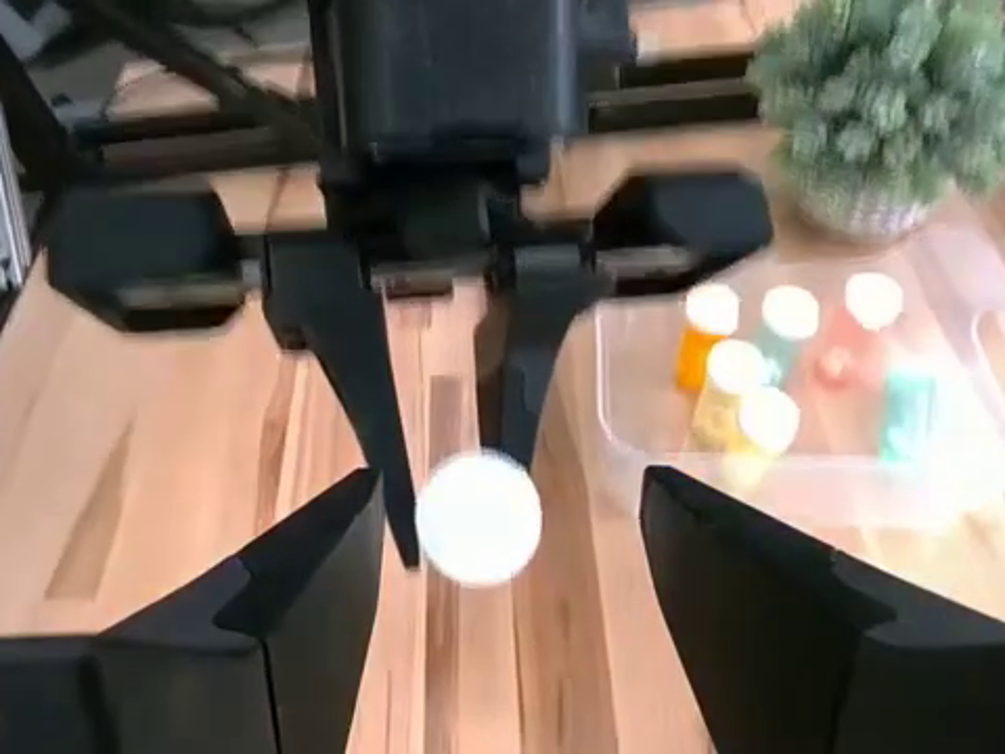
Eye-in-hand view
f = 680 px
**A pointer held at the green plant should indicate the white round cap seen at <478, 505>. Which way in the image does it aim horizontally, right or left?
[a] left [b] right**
a

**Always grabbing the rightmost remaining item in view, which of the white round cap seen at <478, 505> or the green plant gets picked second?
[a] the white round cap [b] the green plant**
a

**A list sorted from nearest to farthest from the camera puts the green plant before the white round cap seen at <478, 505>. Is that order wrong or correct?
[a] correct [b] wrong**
b

